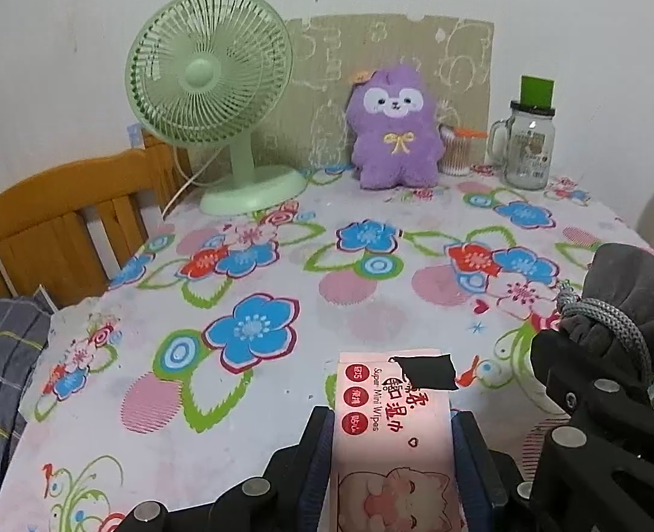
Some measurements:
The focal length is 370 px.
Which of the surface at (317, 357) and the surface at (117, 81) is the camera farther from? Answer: Farther: the surface at (117, 81)
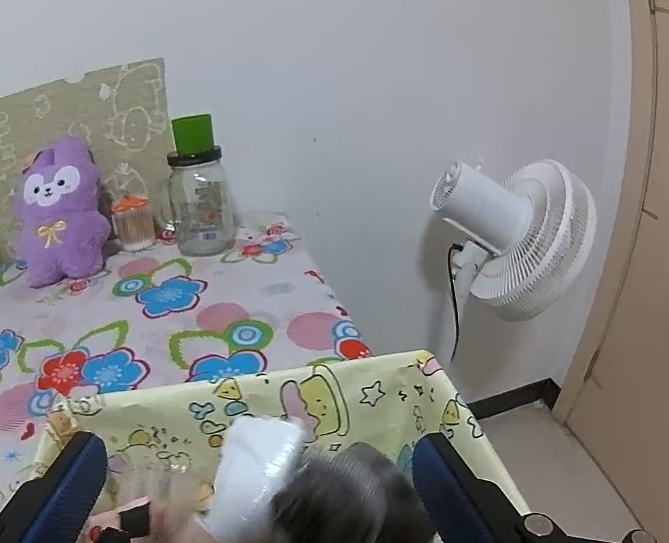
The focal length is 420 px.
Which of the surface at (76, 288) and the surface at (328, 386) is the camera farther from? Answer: Farther: the surface at (76, 288)
